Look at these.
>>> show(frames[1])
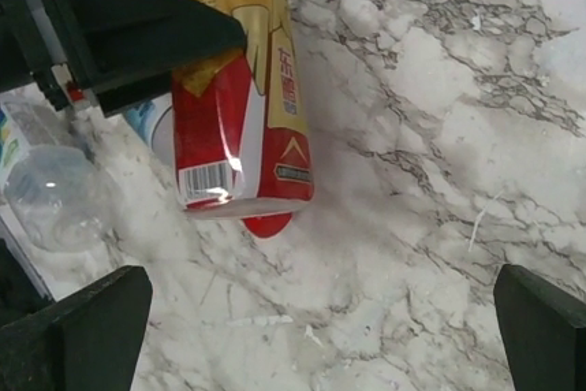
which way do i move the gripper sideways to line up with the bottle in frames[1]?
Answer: Left.
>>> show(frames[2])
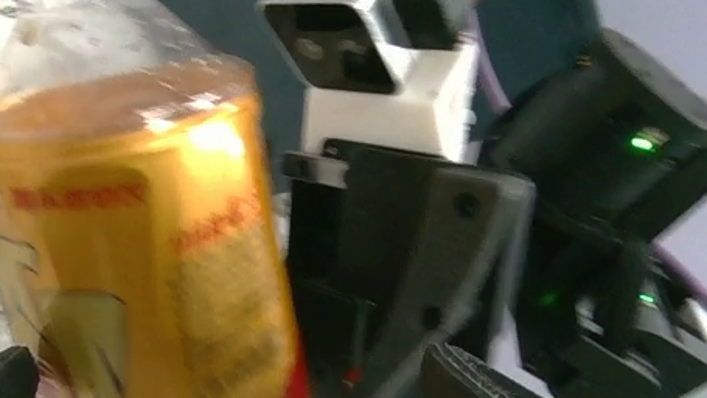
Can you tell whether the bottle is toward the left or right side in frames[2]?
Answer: Left.
